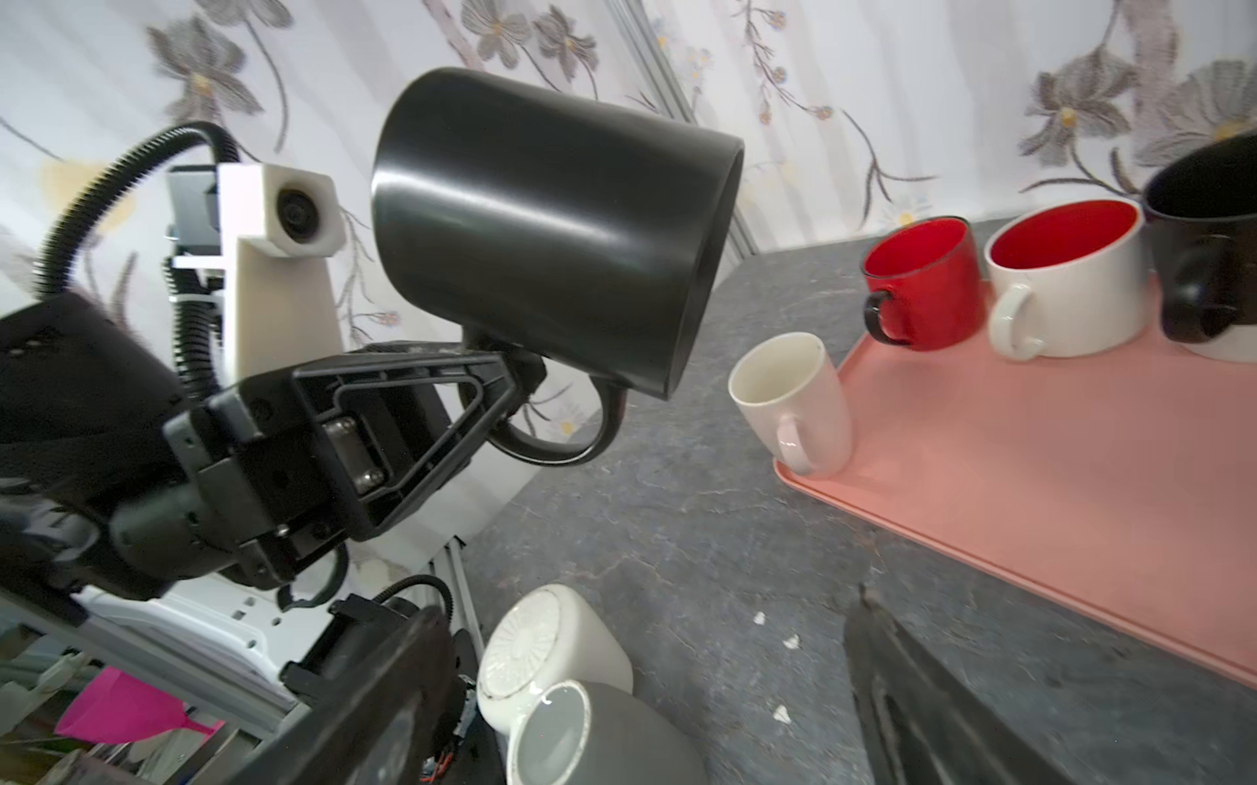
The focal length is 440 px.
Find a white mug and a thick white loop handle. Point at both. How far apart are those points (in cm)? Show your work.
White mug: at (787, 396), depth ≈ 32.4 cm
Thick white loop handle: at (1001, 325), depth ≈ 31.9 cm
Gap in the image plane ≈ 16.0 cm
Depth gap = 32.4 - 31.9 = 0.5 cm
Total distance = √(gap in the image plane² + depth gap²) = √(16.0² + 0.5²) = 16.0 cm
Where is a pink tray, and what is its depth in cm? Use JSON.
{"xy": [1071, 472], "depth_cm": 27.9}
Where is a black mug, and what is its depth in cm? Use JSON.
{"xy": [552, 205], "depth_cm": 11.5}
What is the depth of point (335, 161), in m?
0.580
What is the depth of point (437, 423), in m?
0.196
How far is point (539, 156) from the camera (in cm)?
11.6
